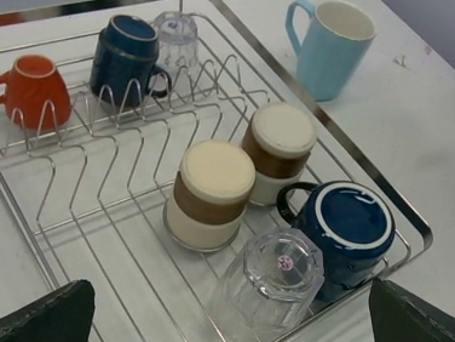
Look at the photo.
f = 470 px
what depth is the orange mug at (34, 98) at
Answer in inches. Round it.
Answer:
It's about 18 in away.
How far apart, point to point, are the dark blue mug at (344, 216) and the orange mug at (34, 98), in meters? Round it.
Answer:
Looks like 0.32 m.
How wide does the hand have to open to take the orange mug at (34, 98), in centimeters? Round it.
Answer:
Just about 7 cm.
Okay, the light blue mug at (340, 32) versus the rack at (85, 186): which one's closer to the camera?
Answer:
the rack
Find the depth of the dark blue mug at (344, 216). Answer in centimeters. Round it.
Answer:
It's about 41 cm away.
